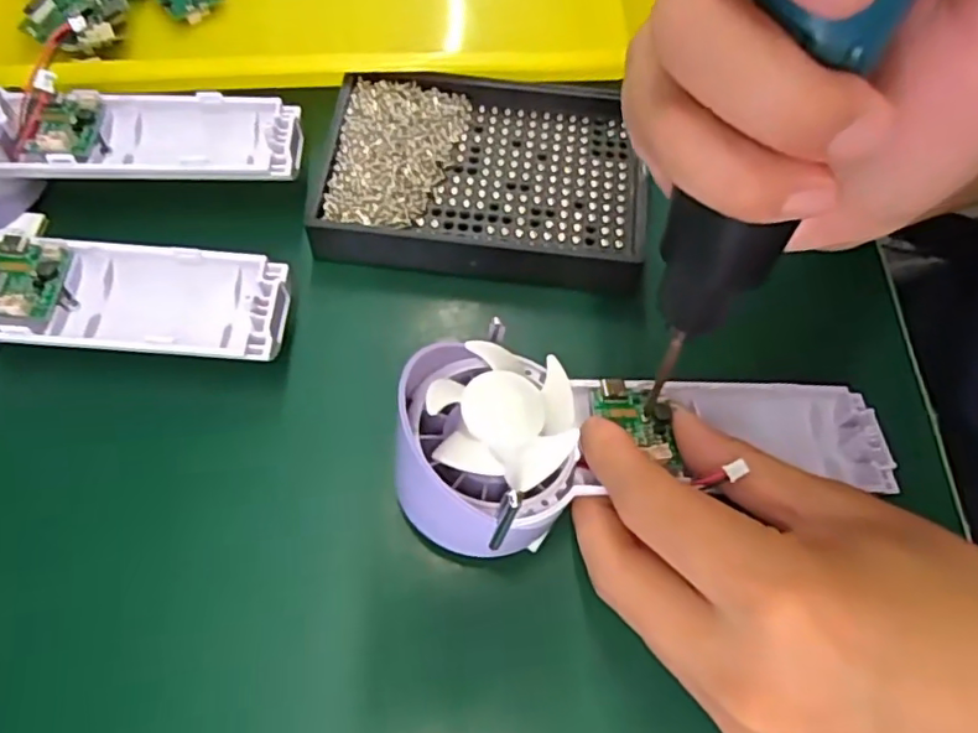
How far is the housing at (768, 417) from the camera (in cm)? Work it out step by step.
Opposite edges: (393, 484), (871, 407)
Actual span ≈ 17.0 cm
Apparent span = sqrt((871 - 393)^2 + (484 - 407)^2) = 484 px
Focal length ≈ 690 px
Depth = focal length * actual span / apparent span = 690 * 17.0 / 484 = 24.2 cm
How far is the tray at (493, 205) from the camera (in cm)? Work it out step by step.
Opposite edges: (309, 185), (646, 224)
Actual span ≈ 14.6 cm
Apparent span = sqrt((646 - 309)^2 + (224 - 185)^2) = 339 px
Depth = focal length * actual span / apparent span = 690 * 14.6 / 339 = 29.7 cm
